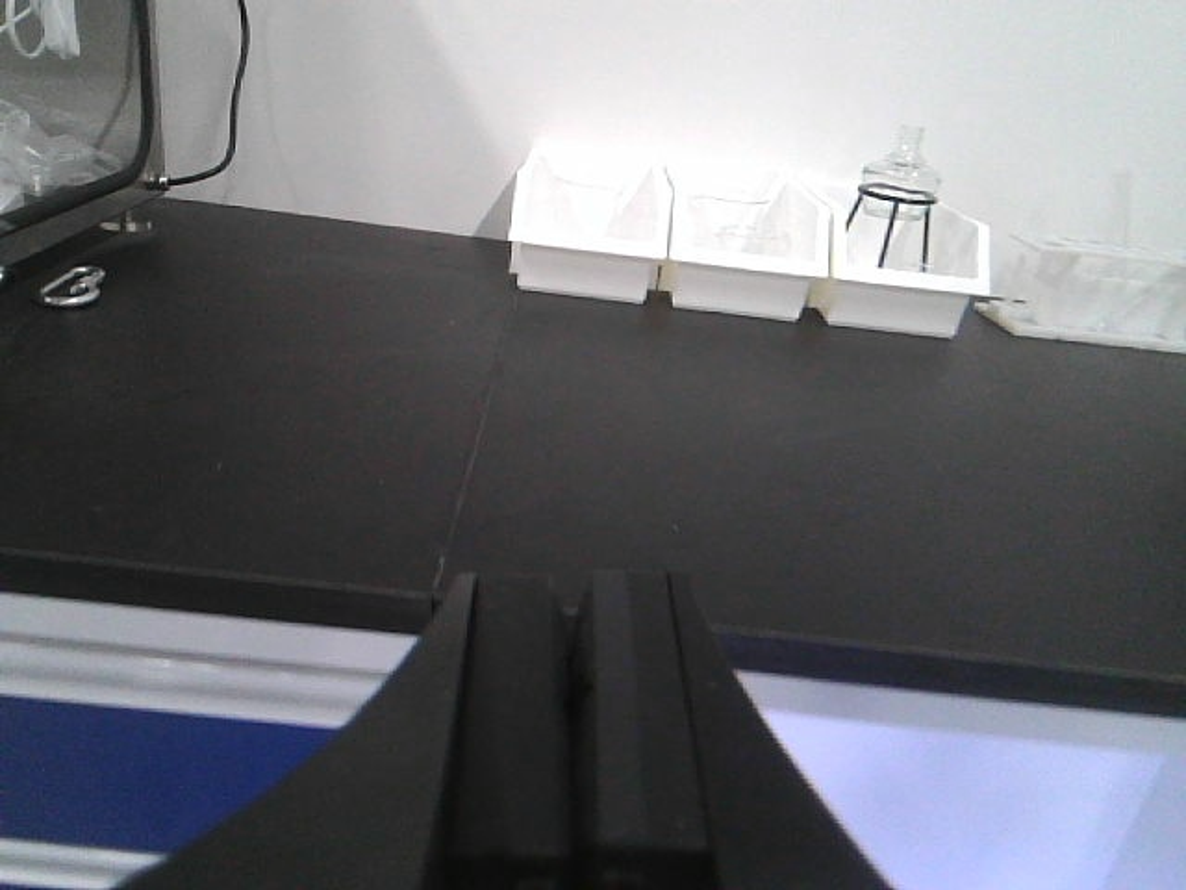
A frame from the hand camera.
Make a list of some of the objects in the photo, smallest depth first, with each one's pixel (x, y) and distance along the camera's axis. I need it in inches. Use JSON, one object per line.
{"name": "metal carabiner", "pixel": [78, 286], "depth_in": 30.1}
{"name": "white plastic bin", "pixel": [899, 295], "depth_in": 36.2}
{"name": "clear glass bottle", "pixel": [905, 167], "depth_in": 37.1}
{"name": "white plastic bin", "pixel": [755, 241], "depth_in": 38.9}
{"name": "white plastic bin", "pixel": [1068, 290], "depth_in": 39.4}
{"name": "white plastic bin", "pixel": [586, 223], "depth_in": 41.3}

